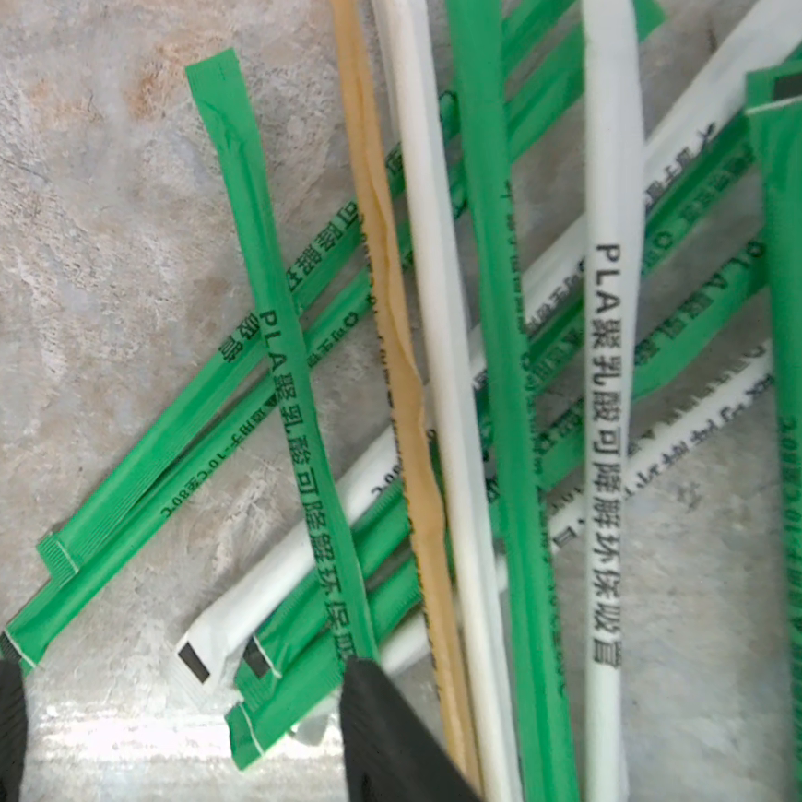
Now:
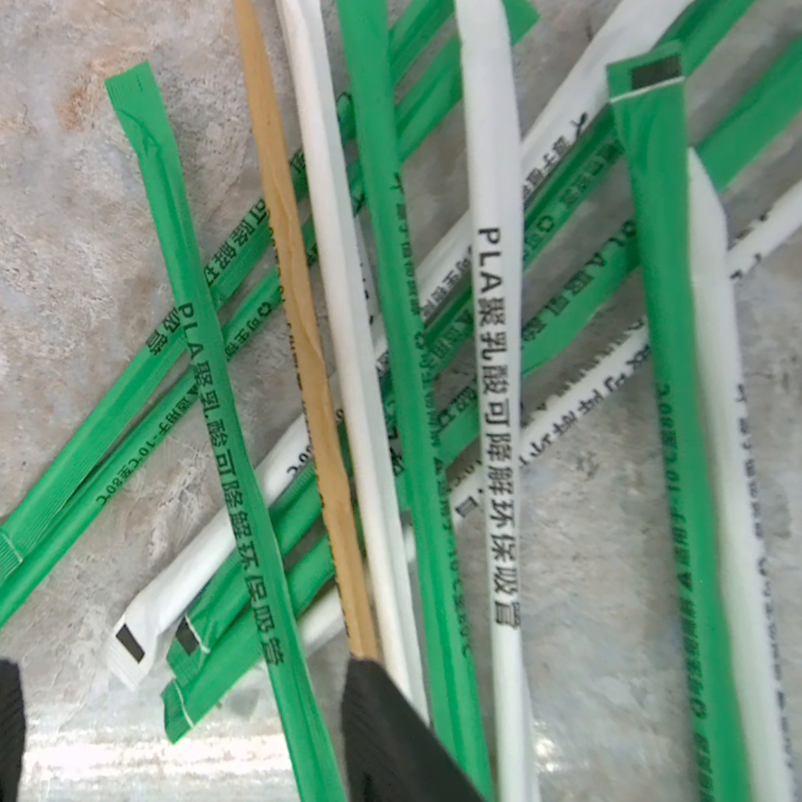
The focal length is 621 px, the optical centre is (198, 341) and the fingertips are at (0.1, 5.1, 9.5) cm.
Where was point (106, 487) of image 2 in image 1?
[172, 498]
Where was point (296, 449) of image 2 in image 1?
[381, 469]
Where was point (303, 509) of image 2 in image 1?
[387, 531]
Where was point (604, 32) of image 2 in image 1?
[735, 36]
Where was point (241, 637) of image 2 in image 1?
[316, 663]
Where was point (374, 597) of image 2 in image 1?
[464, 629]
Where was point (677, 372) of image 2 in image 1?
out of view
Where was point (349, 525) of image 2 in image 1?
[440, 553]
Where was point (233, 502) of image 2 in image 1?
[315, 523]
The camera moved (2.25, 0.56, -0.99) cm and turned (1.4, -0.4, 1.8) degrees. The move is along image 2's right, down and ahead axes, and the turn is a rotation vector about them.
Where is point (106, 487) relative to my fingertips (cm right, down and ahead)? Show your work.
Match in image 1: (172, 498)
Lens distortion: small
With the camera's turn undone = (172, 498) rotated by (-1.4, 0.4, -1.8) degrees = (181, 515)
Shift in x = 181 - 106 = 75 px
Pixels from centre = 181 - 198 = -17 px
Depth = (focal length * move right - pixels from centre * move ahead) / shift = (621 * 2.25 - (-17) * (-0.99)) / 75 = (1397.25 - 16.83) / 75 = 1380.42 / 75 = 18.4 cm
Right of the camera ≈ -2.7 cm
Down from the camera ≈ 4.0 cm
Offset = (right, down, depth) - fingertips = (-2.7, 4.0, 18.4) - (0.1, 5.1, 9.5) = (-2.8, -1.1, 8.9) cm
Is that point where the fingertips would close? no
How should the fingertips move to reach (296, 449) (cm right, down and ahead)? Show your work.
Match in image 1: (381, 469)
Lens distortion: small
With the camera's turn undone = (381, 469) rotated by (-1.4, 0.4, -1.8) degrees = (391, 479)
Shift in x = 391 - 296 = 95 px
Pixels from centre = 391 - 198 = 193 px
Depth = (focal length * move right - pixels from centre * move ahead) / shift = (621 * 2.25 - 193 * (-0.99)) / 95 = (1397.25 - (-191.07)) / 95 = 1588.32 / 95 = 16.7 cm
Right of the camera ≈ 2.6 cm
Down from the camera ≈ 2.7 cm
Offset = (right, down, depth) - fingertips = (2.6, 2.7, 16.7) - (0.1, 5.1, 9.5) = (2.5, -2.4, 7.2) cm
Is that point where the fingertips would close? no
